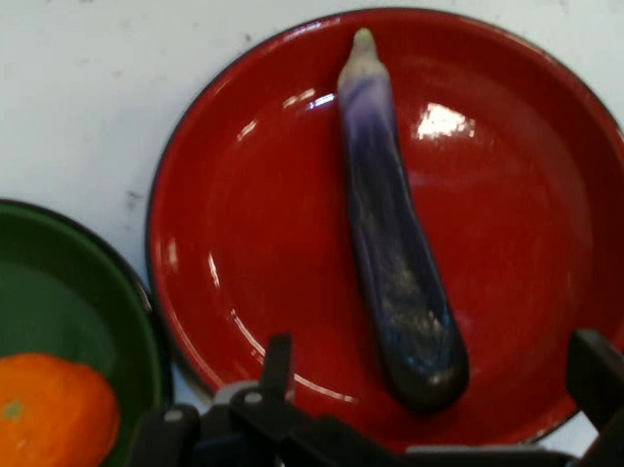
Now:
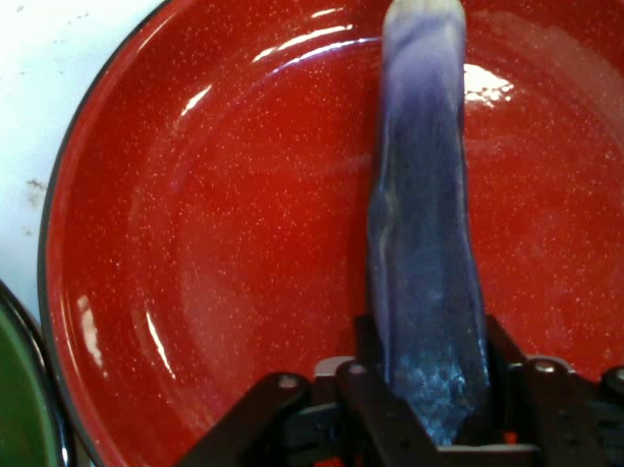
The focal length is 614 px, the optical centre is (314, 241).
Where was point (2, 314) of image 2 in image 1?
[121, 275]
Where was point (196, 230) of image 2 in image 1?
[244, 223]
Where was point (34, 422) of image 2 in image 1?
[142, 345]
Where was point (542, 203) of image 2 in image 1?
[483, 201]
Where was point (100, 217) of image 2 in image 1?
[182, 213]
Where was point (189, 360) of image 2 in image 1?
[241, 309]
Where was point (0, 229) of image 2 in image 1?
[110, 225]
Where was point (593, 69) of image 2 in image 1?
[517, 108]
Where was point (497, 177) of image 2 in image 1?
[452, 183]
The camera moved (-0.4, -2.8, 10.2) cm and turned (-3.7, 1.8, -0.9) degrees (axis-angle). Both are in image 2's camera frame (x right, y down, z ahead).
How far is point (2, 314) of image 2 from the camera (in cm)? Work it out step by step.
In image 1: (121, 275)
Lens distortion: small
Without the rotation = (121, 275) rotated by (3.7, -1.8, 0.9) degrees = (100, 232)
Disparity in x = 100 − 2 = 98 px
Pixels from centre = 100 − 314 = -214 px
Depth = (focal length × move right − pixels from centre × move ahead) ÷ disparity = (614 × (-0.4) − (-214) × 10.2) ÷ 98 = (-245.6 − (-2182.8)) ÷ 98 = 1937.2 ÷ 98 = 19.8 cm
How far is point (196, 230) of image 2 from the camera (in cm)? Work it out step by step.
In image 1: (244, 223)
Lens distortion: small
Without the rotation = (244, 223) rotated by (3.7, -1.8, 0.9) degrees = (225, 182)
Disparity in y = 182 − 230 = -48 px
Pixels from centre = 182 − 241 = -59 px
Depth = (focal length × move down − pixels from centre × move ahead) ÷ disparity = (614 × (-2.8) − (-59) × 10.2) ÷ (-48) = (-1719.2 − (-601.8)) ÷ (-48) = -1117.4 ÷ (-48) = 23.3 cm
